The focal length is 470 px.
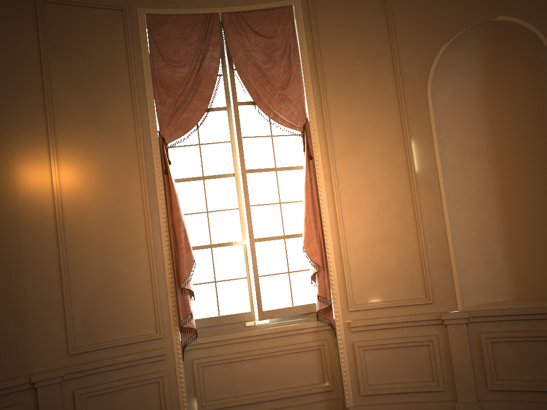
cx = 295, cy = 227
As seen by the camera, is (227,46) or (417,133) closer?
(417,133)

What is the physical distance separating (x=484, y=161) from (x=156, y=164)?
2823mm

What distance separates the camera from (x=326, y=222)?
4.10 metres

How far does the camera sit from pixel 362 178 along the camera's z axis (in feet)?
13.4

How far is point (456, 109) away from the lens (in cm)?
416

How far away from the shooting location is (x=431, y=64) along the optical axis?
3.93m

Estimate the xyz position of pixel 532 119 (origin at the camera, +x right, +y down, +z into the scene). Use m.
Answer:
(1.96, -0.89, 3.92)

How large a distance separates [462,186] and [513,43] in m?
1.22

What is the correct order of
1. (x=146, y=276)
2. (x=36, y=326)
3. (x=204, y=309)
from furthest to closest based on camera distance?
(x=204, y=309)
(x=146, y=276)
(x=36, y=326)

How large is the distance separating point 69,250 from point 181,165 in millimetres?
1207

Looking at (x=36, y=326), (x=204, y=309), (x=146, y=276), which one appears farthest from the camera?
(x=204, y=309)

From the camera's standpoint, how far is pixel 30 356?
134 inches

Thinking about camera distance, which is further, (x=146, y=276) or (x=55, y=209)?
(x=146, y=276)

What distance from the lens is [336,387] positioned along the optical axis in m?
4.28

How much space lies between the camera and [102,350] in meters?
3.67

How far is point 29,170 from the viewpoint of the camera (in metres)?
3.55

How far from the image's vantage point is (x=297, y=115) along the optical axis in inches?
165

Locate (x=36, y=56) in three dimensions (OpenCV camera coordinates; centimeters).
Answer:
(-201, -132, 368)

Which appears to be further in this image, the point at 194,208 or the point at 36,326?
the point at 194,208

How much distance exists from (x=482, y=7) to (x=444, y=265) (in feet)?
6.82

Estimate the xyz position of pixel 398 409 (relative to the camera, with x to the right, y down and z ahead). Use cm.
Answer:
(86, 151, 392)

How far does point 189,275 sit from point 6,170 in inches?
60.7

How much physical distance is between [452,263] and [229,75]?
99.9 inches
